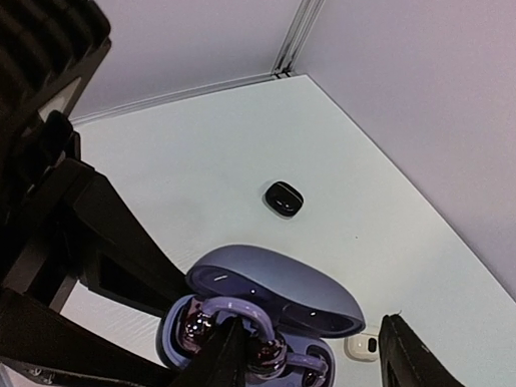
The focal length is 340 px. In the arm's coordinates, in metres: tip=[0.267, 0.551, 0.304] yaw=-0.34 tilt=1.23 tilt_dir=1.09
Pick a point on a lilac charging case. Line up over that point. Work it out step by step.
Lilac charging case: at (310, 307)
Where the gripper would land: (299, 340)
Gap right in the picture ≈ -0.001 m
Gap up in the picture ≈ 0.007 m
Picture right, in the arm's axes = (cos(yaw), sin(yaw)) = (cos(-0.34), sin(-0.34)) = (0.943, -0.333)
Picture up, in the arm's axes = (-sin(yaw), cos(yaw)) = (0.333, 0.943)
Move = gap right × picture right + gap up × picture up = -0.001 × (0.943, -0.333) + 0.007 × (0.333, 0.943) = (0.001, 0.007) m
Target = tip + move = (0.267, 0.551) + (0.001, 0.007) = (0.268, 0.558) m
Distance to move = √(0.001² + 0.007²) = 0.007 m
Lined up before moving (within 0.02 m)? 0.007 < 0.02, so yes
